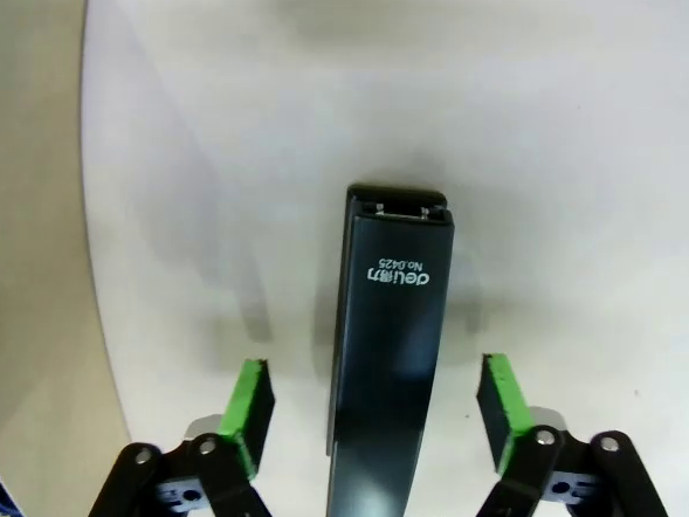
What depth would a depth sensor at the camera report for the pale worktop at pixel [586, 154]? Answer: approx. 0.129 m
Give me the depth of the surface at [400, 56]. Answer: approx. 0.122 m
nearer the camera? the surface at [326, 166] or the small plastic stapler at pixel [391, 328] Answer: the small plastic stapler at pixel [391, 328]
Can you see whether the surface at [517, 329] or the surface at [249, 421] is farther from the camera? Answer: the surface at [517, 329]
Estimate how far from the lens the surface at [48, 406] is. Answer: approx. 0.125 m
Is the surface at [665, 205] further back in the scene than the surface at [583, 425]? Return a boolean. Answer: false
